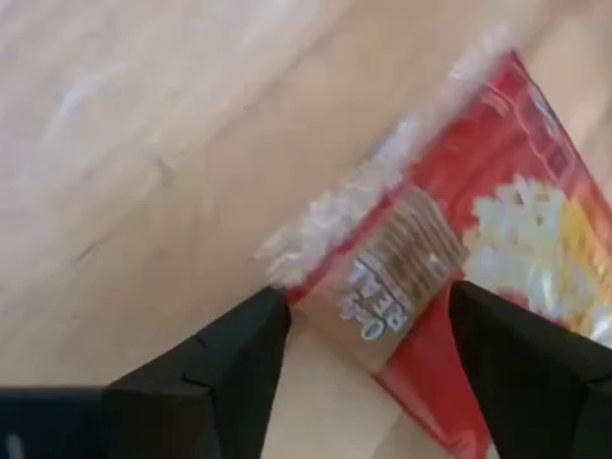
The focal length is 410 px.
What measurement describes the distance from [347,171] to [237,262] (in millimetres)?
38

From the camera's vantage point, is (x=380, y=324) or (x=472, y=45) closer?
(x=380, y=324)

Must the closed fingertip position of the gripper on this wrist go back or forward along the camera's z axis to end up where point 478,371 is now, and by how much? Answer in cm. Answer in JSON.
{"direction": "back", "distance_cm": 2.1}

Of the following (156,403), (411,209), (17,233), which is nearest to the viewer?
(156,403)

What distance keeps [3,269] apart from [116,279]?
0.84 inches

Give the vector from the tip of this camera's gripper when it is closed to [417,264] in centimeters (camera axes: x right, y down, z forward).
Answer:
(1.4, -1.1, 0.1)

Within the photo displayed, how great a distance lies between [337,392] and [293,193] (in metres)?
0.054

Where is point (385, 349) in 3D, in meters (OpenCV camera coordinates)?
(0.021, 0.031, 0.106)

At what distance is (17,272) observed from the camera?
0.088 m

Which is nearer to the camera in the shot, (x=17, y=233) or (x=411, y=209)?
(x=17, y=233)

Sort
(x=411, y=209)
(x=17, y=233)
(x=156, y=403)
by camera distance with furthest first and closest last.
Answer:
(x=411, y=209) → (x=17, y=233) → (x=156, y=403)

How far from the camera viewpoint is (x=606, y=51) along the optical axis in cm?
14.7

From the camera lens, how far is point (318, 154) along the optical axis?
0.361ft

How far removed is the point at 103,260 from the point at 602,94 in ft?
0.565

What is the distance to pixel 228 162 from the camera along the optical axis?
102 mm

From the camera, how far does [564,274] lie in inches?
4.93

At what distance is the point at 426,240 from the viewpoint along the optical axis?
4.34 inches

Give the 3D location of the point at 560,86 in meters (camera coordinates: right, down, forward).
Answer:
(0.089, -0.050, 0.139)

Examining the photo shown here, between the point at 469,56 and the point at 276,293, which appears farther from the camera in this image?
the point at 469,56

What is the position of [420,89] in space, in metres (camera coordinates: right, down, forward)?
(0.034, -0.041, 0.120)

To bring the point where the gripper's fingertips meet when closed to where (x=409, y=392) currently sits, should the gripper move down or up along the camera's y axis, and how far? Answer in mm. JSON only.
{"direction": "down", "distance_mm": 23}

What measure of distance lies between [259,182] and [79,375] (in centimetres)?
5.9

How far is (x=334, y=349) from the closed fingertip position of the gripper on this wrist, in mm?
15

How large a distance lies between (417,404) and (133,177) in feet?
0.300

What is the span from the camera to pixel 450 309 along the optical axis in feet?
0.339

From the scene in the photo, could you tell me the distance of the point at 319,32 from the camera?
11.1 centimetres

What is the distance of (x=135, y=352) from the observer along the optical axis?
0.094 meters
